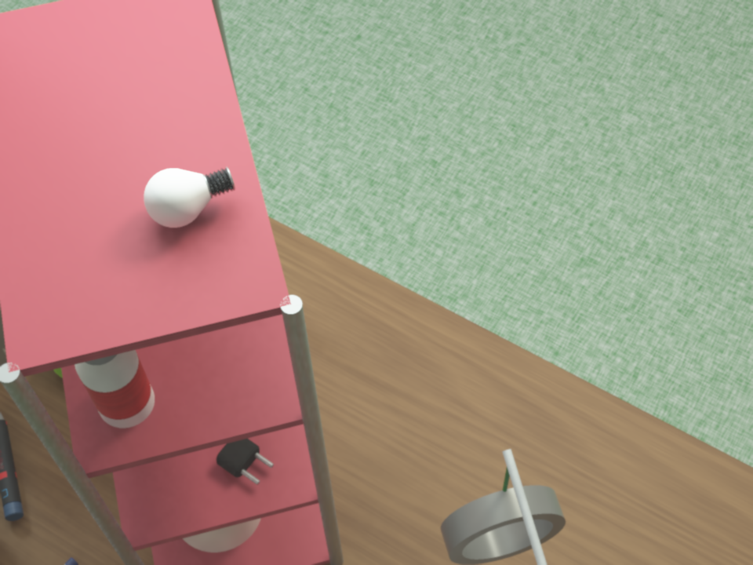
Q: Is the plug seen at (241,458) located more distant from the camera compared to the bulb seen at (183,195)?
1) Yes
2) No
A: 1
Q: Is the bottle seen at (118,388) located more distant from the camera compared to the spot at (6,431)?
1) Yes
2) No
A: 2
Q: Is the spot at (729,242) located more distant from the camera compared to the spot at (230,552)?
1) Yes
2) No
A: 1
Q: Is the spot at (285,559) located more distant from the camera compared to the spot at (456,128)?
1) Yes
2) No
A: 2
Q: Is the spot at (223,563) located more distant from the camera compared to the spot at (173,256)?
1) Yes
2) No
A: 1
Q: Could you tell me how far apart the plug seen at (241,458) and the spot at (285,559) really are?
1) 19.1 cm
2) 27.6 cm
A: 1
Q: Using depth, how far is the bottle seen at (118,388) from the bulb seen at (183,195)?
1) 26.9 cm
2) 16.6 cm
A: 2
